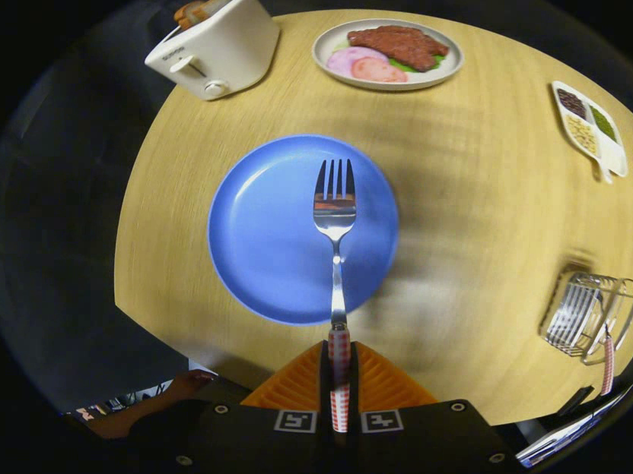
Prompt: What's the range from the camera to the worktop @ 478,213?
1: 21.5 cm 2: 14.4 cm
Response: 1

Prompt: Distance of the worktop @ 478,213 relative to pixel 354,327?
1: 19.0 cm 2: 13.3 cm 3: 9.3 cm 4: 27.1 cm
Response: 1

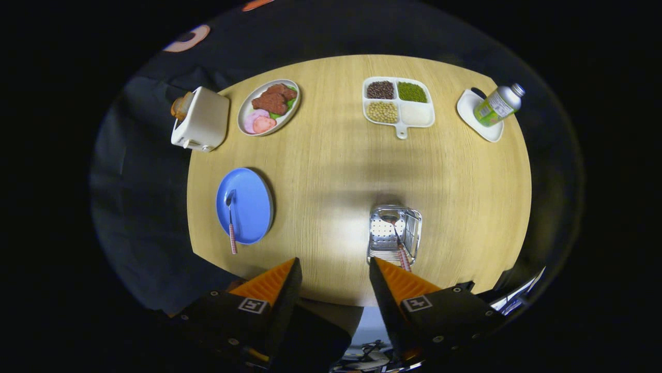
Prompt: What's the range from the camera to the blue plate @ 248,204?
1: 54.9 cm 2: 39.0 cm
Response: 2

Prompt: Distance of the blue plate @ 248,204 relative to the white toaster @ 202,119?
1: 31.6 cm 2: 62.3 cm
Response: 1

